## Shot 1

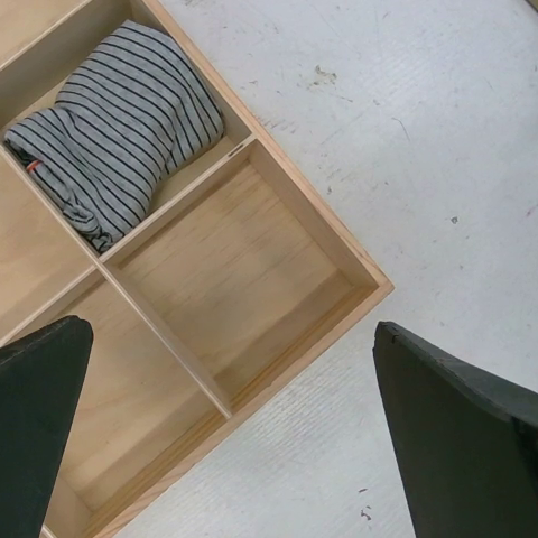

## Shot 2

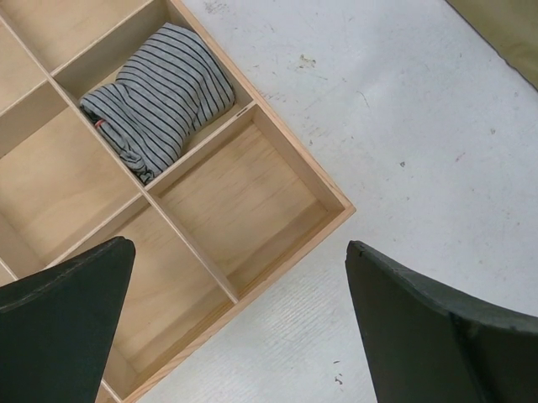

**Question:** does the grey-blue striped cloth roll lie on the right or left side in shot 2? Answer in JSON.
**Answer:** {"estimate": "left"}

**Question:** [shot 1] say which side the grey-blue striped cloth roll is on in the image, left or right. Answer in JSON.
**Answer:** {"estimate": "left"}

